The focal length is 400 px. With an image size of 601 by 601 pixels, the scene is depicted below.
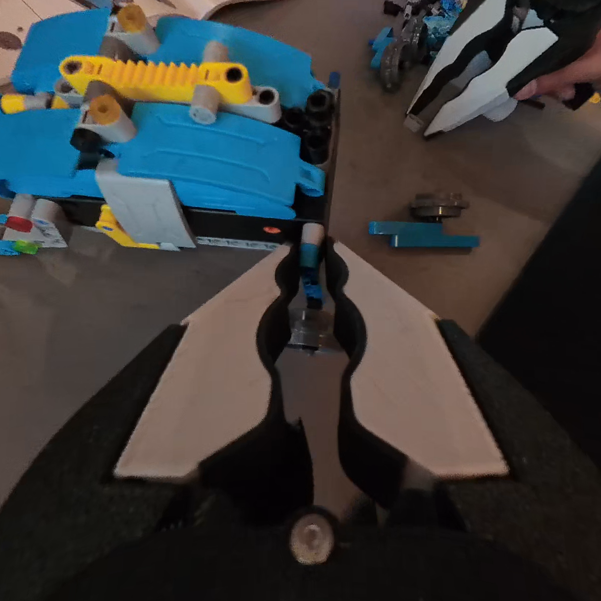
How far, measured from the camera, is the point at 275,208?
0.404 ft

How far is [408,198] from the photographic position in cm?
28.1

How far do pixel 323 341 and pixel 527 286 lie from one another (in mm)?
177

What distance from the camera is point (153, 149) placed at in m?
0.116

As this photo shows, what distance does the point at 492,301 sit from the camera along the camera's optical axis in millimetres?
265

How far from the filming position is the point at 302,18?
1.100 feet

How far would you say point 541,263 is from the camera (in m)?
0.278

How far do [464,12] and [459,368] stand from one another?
1.059 ft

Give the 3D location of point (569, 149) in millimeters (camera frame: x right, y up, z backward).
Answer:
(271, 153, -379)

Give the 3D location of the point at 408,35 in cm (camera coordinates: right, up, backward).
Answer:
(9.4, 22.9, -32.6)

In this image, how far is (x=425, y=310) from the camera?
9.8 centimetres

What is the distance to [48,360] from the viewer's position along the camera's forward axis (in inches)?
6.92

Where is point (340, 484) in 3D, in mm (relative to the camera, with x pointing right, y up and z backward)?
(20, -84, -189)

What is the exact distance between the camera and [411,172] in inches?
11.60

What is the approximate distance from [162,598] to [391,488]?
0.130 feet
